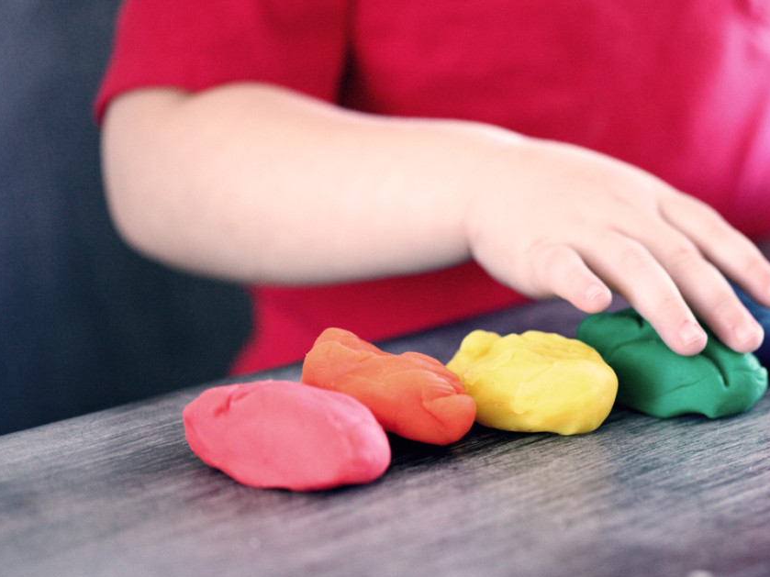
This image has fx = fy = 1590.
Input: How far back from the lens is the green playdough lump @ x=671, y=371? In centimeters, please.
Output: About 49.1cm.
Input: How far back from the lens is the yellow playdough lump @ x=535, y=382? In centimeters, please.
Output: About 47.4cm.
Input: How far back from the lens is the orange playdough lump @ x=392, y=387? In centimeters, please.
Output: About 46.5cm.
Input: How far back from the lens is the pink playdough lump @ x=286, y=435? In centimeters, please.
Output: About 44.2cm.
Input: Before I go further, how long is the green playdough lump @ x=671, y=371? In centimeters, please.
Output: About 5.9cm.
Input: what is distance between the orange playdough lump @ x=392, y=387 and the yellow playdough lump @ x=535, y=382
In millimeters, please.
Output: About 42mm.
